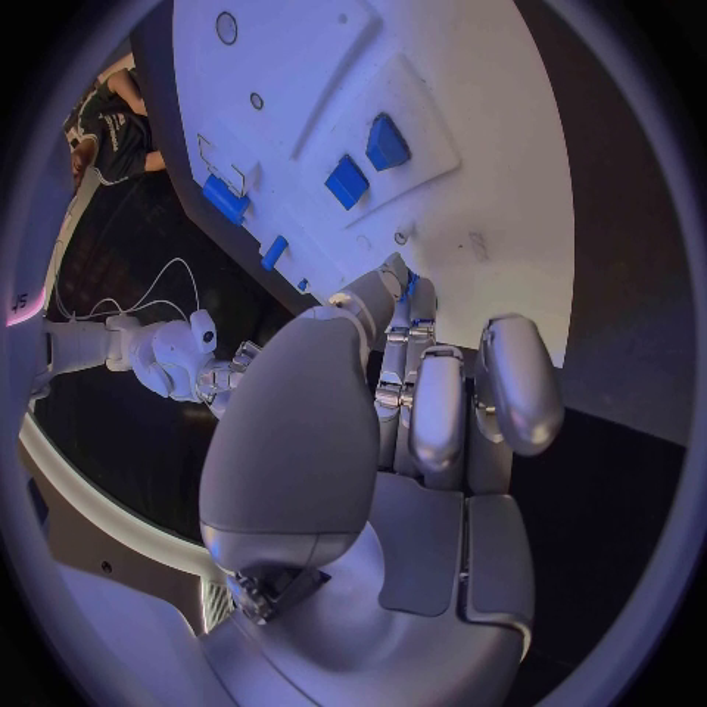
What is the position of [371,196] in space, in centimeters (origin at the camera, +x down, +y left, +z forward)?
(-8.6, -1.0, 12.0)

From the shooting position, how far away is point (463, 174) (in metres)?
0.081

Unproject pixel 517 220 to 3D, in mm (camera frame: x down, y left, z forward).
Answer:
(-59, -88, 80)

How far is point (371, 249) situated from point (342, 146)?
0.088 m

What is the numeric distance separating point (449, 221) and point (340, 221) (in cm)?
9.0

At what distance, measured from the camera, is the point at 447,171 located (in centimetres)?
8.1

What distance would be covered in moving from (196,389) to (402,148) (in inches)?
13.95

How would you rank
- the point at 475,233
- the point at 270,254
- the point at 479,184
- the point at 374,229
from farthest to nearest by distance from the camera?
1. the point at 270,254
2. the point at 374,229
3. the point at 475,233
4. the point at 479,184

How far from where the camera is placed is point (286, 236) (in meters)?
0.234

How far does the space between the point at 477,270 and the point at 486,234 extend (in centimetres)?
2.8

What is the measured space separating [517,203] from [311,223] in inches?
7.23

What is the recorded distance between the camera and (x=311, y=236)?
8.30 inches

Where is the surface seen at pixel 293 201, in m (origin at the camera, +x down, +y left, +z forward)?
(-0.127, 0.065, 0.178)

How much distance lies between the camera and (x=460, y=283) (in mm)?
147

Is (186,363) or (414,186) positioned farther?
(186,363)

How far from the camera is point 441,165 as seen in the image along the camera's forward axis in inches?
3.16

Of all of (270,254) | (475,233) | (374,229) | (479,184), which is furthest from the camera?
(270,254)

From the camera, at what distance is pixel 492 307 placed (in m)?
0.143

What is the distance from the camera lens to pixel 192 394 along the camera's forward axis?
0.877ft

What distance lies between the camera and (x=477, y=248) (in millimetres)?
112

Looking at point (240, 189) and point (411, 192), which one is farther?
point (240, 189)

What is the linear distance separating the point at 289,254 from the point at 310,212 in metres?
0.096

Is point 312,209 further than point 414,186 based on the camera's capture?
Yes
